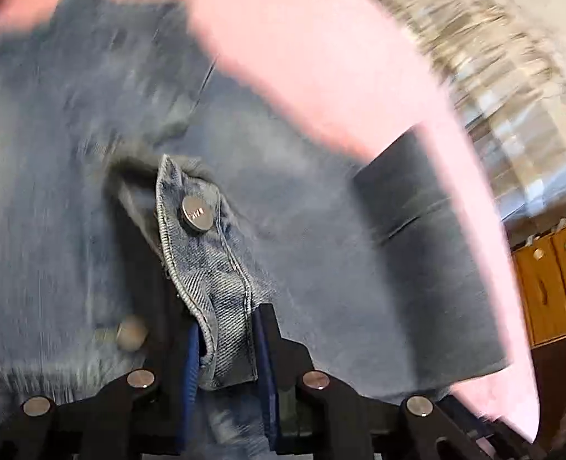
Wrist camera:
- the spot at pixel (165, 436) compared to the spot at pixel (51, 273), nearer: The spot at pixel (165, 436).
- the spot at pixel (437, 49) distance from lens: 104.1 cm.
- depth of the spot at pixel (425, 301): 25.4 cm.
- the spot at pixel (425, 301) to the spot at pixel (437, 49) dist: 116.5 cm.
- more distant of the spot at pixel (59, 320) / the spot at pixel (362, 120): The spot at pixel (362, 120).
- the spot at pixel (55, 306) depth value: 13.7 cm.
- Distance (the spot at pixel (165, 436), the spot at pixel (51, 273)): 12.5 cm.
